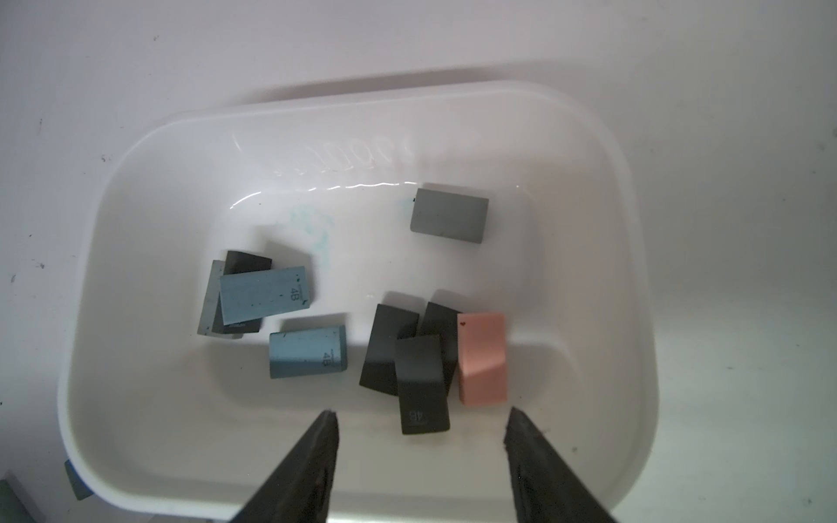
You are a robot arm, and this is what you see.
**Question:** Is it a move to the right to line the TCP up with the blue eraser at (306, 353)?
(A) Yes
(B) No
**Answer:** (B) No

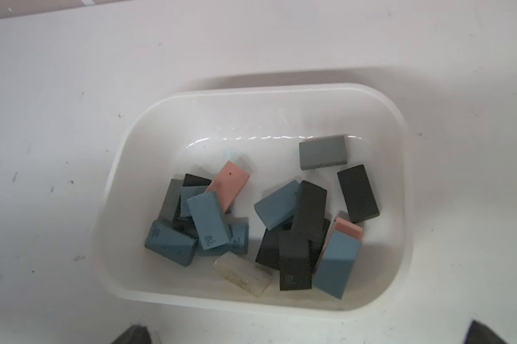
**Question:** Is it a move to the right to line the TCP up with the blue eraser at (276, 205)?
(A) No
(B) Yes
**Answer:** (A) No

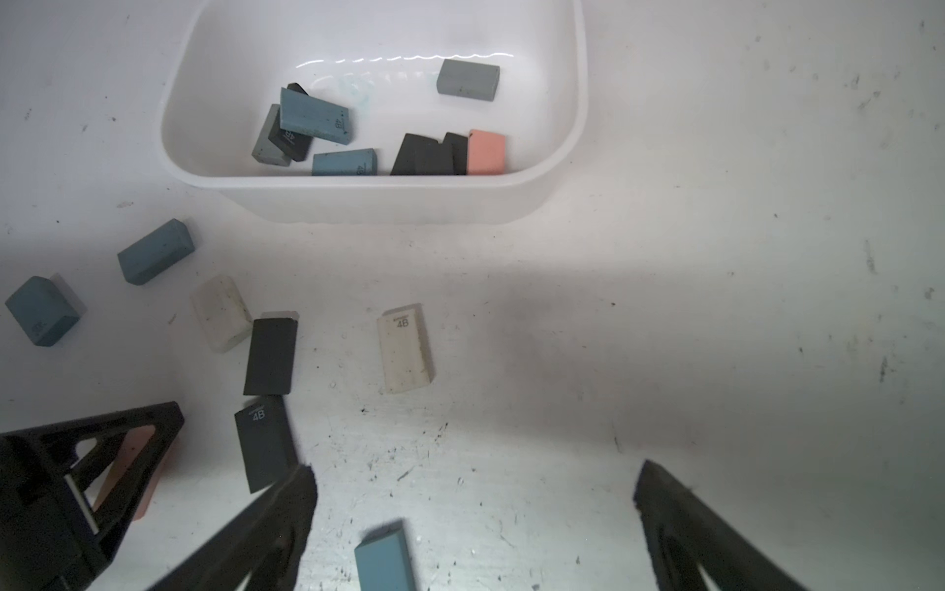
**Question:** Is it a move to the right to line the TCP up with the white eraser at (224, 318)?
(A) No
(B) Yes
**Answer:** (A) No

